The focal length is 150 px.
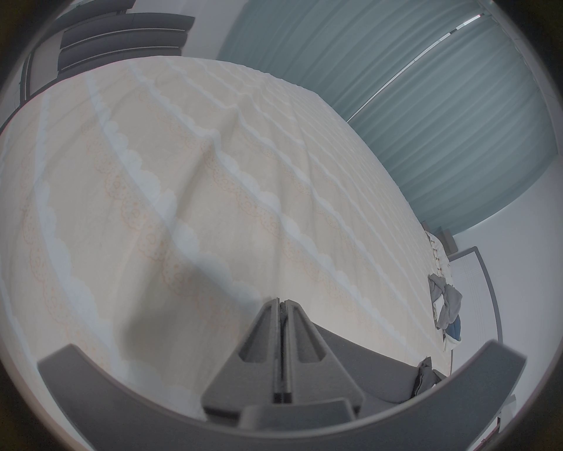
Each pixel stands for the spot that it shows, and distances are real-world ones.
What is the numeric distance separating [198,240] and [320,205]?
14.7 centimetres

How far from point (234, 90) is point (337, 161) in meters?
0.255

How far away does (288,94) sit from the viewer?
0.396 m

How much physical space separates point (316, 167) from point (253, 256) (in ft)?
0.604

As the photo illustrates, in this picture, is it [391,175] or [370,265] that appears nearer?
[370,265]

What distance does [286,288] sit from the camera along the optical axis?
0.373 ft

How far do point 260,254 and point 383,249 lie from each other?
0.256 m

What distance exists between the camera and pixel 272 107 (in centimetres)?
26.2

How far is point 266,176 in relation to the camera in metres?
0.155

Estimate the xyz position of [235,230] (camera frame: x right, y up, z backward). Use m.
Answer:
(-0.033, -0.003, -0.111)

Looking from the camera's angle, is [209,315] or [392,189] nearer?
[209,315]

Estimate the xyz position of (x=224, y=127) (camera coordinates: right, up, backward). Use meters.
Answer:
(-0.065, 0.114, -0.152)

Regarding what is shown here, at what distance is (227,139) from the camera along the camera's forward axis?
0.148 m

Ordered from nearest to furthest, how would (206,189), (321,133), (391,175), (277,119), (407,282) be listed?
(206,189) → (277,119) → (407,282) → (321,133) → (391,175)

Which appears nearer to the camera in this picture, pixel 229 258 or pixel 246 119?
pixel 229 258

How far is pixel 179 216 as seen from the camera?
9.0 cm

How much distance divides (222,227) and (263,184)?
6.4 cm

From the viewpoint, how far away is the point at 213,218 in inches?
4.13

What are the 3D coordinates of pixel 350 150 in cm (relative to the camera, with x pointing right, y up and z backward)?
(22.7, 24.3, -43.8)

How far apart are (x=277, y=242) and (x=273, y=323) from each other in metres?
0.068

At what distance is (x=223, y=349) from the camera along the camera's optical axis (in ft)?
0.235

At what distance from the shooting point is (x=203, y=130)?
13.4 centimetres

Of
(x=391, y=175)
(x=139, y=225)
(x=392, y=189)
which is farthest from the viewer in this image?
(x=391, y=175)
